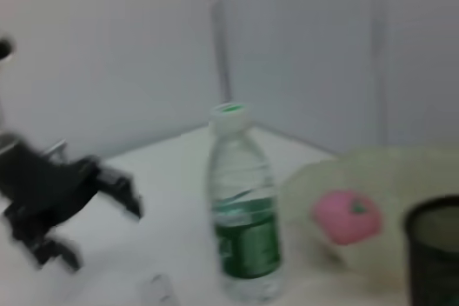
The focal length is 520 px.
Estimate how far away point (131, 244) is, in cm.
63.2
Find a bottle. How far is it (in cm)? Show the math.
Position in the image: (242, 188)
Opposite edges: (234, 104), (251, 303)
Span in pixels = sqrt((251 - 234)**2 + (303 - 104)**2) = 200 px
Physical span ~ 18.2 cm
Distance = focal length * physical span / span in pixels = 520 * 18.2 / 200 = 47.3 cm
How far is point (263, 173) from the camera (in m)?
0.45
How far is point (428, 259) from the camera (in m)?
0.34
